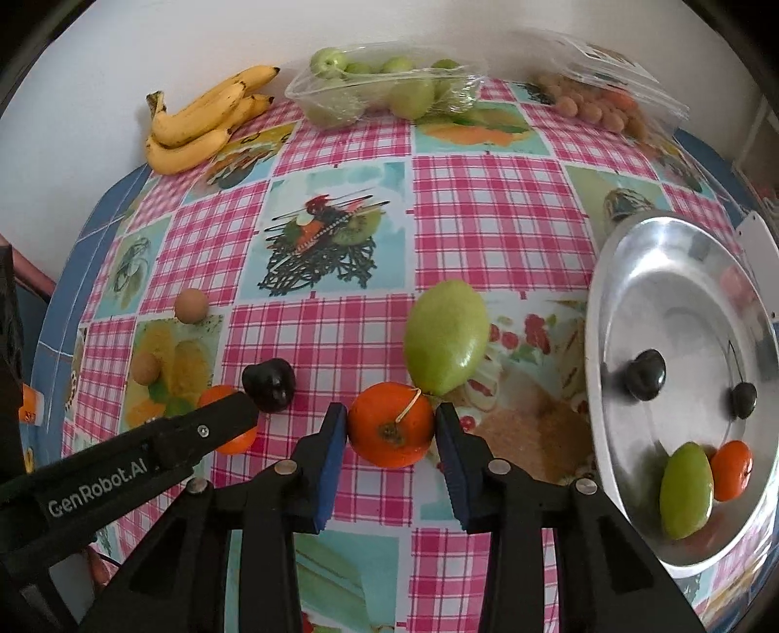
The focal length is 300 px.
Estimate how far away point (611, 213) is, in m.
0.165
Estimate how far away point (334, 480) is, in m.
0.087
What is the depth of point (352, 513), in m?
0.130
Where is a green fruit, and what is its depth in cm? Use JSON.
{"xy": [447, 326], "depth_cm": 12.1}
